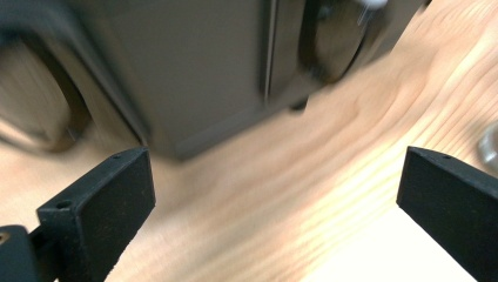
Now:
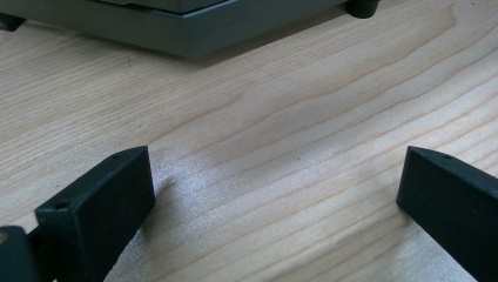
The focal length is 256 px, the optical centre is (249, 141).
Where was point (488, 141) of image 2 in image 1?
hidden
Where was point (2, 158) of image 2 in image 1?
hidden
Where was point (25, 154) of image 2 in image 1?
hidden
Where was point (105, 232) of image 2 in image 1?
on the gripper
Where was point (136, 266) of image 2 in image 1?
out of view
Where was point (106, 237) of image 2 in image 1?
on the gripper
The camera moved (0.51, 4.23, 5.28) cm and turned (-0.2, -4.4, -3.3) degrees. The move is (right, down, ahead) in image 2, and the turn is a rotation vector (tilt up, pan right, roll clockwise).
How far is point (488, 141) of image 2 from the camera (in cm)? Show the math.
In image 1: hidden, so can't triangulate
Estimated depth ≈ 14.4 cm
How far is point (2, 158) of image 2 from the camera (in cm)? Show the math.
In image 1: hidden, so can't triangulate
Estimated depth ≈ 14.2 cm
